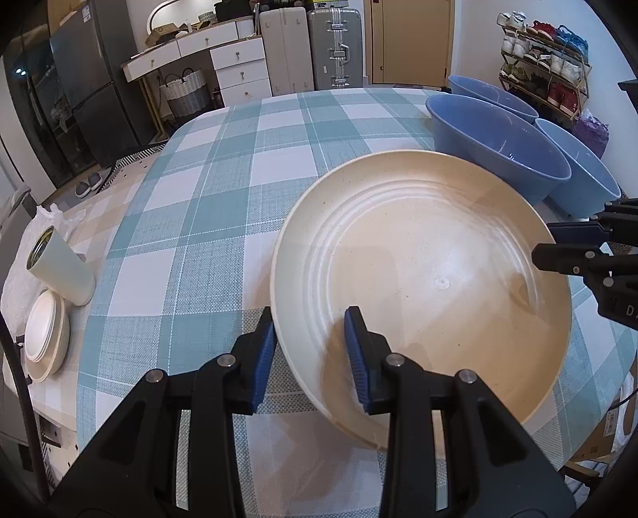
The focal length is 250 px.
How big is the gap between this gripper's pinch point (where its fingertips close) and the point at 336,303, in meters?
0.02

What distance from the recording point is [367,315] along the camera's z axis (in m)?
0.14

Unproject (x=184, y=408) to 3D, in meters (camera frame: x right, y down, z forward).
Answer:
(-0.042, 0.053, 0.061)

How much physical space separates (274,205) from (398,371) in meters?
0.20

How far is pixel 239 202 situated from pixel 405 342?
0.20 metres

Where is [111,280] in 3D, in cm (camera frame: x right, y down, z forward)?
(-21.3, 3.3, 19.3)

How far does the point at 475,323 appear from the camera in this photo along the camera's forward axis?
12.9 centimetres

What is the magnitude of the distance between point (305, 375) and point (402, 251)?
0.10m

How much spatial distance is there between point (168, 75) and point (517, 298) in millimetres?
2285

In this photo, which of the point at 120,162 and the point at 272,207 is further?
the point at 120,162

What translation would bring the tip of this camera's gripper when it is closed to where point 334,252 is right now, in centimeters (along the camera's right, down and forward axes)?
(1.4, -3.3, 2.6)

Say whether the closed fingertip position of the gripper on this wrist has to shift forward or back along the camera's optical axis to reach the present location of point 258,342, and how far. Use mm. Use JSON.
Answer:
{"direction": "back", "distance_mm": 42}

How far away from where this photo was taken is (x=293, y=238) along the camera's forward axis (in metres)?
0.14

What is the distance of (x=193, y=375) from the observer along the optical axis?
0.228 ft

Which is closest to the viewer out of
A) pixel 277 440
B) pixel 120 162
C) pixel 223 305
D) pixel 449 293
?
pixel 277 440

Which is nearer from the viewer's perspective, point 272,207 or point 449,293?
point 449,293

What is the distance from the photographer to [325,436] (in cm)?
11.1

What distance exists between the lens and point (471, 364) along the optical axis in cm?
11.3

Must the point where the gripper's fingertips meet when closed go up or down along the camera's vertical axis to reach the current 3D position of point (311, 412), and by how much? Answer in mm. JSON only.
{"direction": "down", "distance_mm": 61}

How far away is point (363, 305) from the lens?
14.0 cm

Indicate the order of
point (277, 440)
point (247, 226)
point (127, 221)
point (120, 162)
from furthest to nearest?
1. point (120, 162)
2. point (127, 221)
3. point (247, 226)
4. point (277, 440)

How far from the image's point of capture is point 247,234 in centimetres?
21.4

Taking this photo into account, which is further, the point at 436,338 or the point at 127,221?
the point at 127,221

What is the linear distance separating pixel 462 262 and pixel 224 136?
1.240 ft

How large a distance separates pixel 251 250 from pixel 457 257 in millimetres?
163

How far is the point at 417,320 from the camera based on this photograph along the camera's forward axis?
0.443ft

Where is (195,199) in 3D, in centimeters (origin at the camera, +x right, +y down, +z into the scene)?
(-13.4, -5.7, 25.6)
